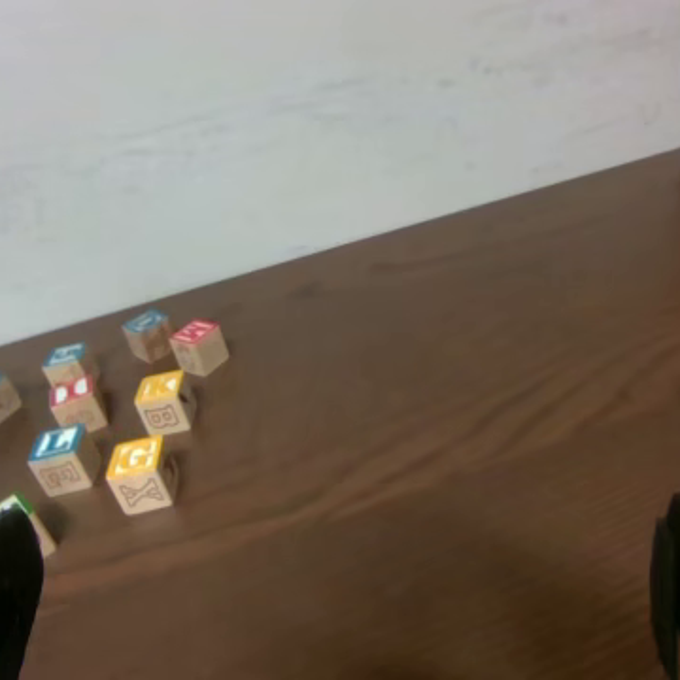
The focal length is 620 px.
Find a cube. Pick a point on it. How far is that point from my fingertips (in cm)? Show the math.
Where the fingertips would meet: pixel (334, 562), depth ≈ 9.5 cm
Cube: pixel (63, 461), depth ≈ 37.0 cm
Forward = object depth - fingertip depth = 37.0 - 9.5 = 27.5 cm
Right of the fingertips ≈ -16.5 cm
Down from the fingertips ≈ 4.1 cm
Distance = √(forward² + right² + down²) = √(27.5² + (-16.5)² + 4.1²) = 32.3 cm
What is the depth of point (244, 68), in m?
0.538
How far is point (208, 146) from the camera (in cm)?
55.9
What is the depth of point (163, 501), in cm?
35.5
